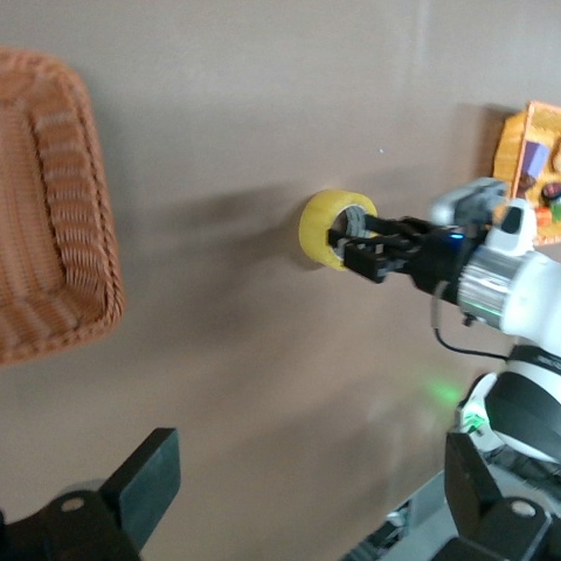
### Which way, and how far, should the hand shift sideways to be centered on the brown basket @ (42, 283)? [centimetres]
left: 27.9 cm

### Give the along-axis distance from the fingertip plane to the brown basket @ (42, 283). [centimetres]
27.4 cm

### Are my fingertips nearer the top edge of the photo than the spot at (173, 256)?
no

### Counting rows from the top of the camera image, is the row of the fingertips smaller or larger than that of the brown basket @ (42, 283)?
larger

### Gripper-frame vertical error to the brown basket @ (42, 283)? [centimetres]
up: 4.0 cm

